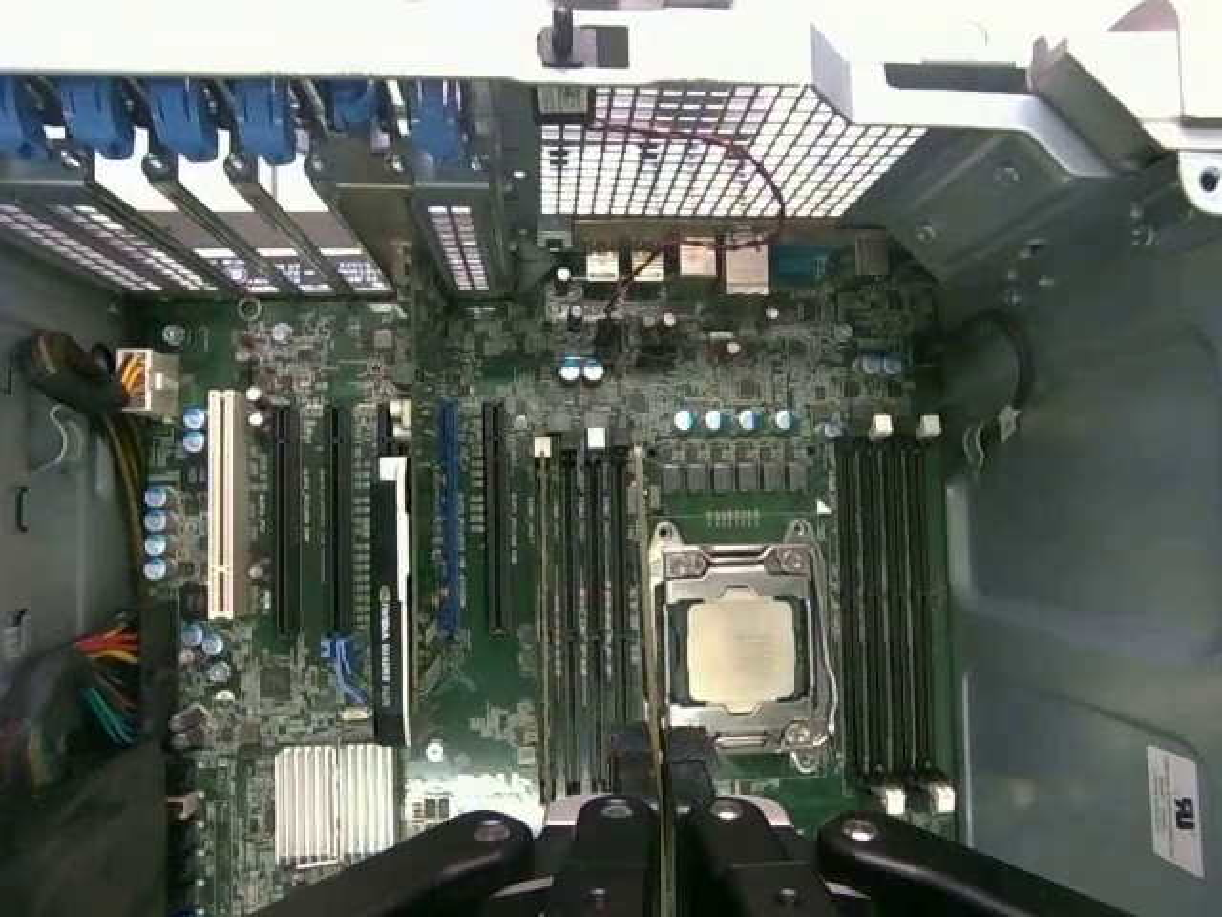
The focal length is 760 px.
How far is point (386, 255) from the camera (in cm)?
24.6
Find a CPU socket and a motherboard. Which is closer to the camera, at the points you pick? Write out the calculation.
CPU socket: at (745, 629), depth: about 30.0 cm
Motherboard: at (430, 524), depth: about 25.3 cm
Comparison: 25.3 < 30.0
Closer to the camera: motherboard
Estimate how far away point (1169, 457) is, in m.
0.207
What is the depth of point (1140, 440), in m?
0.217
